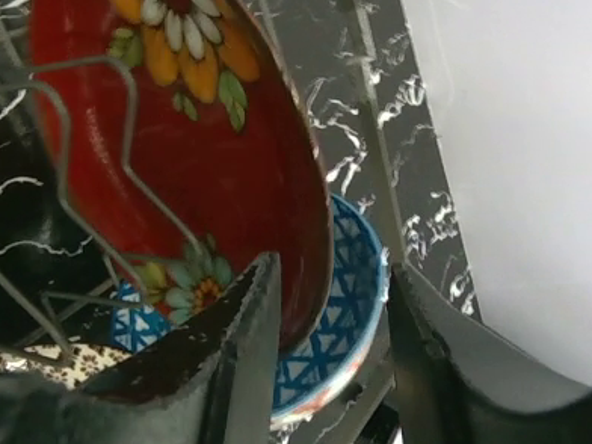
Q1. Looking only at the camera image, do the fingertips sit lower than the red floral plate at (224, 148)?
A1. Yes.

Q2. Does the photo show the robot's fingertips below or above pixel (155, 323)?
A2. In the photo, the robot's fingertips are above pixel (155, 323).

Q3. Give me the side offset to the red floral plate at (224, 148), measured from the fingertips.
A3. Roughly 3.5 centimeters left.

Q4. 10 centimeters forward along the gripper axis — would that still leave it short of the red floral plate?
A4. no

